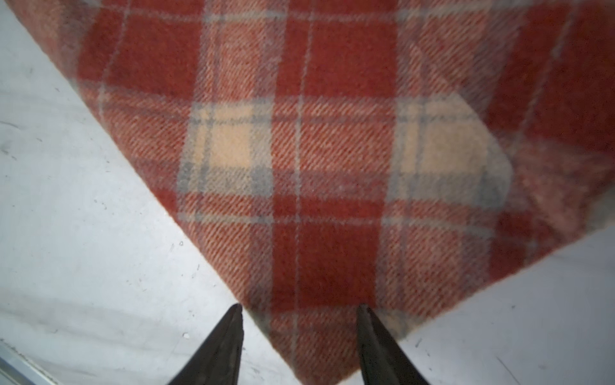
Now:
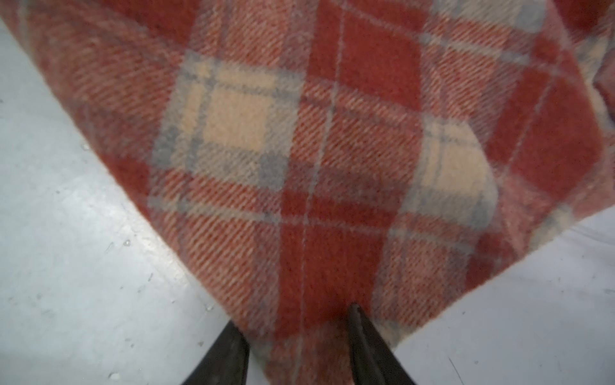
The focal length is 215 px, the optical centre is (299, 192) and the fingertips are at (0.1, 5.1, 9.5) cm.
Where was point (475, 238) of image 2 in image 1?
[491, 219]
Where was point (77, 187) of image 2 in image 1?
[149, 210]
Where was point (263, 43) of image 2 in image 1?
[240, 81]
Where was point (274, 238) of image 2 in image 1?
[267, 236]
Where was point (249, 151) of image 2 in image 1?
[241, 168]
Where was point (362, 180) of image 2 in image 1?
[339, 177]
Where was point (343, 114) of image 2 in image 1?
[310, 122]
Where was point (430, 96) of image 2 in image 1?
[408, 76]
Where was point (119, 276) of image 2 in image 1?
[179, 266]
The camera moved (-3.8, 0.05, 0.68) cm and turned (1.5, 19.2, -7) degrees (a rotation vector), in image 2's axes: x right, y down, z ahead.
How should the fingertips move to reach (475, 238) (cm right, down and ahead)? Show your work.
Match in image 1: (491, 219)
Lens distortion: small
Without the rotation = (491, 219) rotated by (-1.5, -19.2, 7) degrees = (385, 234)
Shift in x = 385 - 475 = -90 px
Pixels from centre = 385 - 299 = 86 px
Depth = (focal length × move right - pixels from centre × move ahead) / shift = (215 × (-3.8) - 86 × 0.68) / (-90) = (-817 - 58.48) / (-90) = -875.48 / (-90) = 9.7 cm
Right of the camera ≈ 8.0 cm
Down from the camera ≈ 1.9 cm
From the fingertips = (right, down, depth) - fingertips = (8.0, 1.9, 9.7) - (0.1, 5.1, 9.5) = (7.9, -3.2, 0.2) cm
Would the fingertips close on that exact spot? no
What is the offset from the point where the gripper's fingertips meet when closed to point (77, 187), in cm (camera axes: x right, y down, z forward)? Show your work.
Match in image 1: (149, 210)
Lens distortion: small
Without the rotation = (149, 210) rotated by (-1.5, -19.2, 7) degrees = (-1, 193)
Shift in x = -1 - 77 = -78 px
Pixels from centre = -1 - 299 = -300 px
Depth = (focal length × move right - pixels from centre × move ahead) / shift = (215 × (-3.8) - (-300) × 0.68) / (-78) = (-817 - (-204)) / (-78) = -613 / (-78) = 7.9 cm
Right of the camera = (x - centre x) × depth / focal length = (77 - 299) × 7.9 / 215 = -8.2 cm
Down from the camera = (y - centre y) × depth / focal length = (187 - 192) × 7.9 / 215 = -0.2 cm
From the fingertips = (right, down, depth) - fingertips = (-8.2, -0.2, 7.9) - (0.1, 5.1, 9.5) = (-8.3, -5.3, -1.6) cm
Would the fingertips close on that exact spot? no
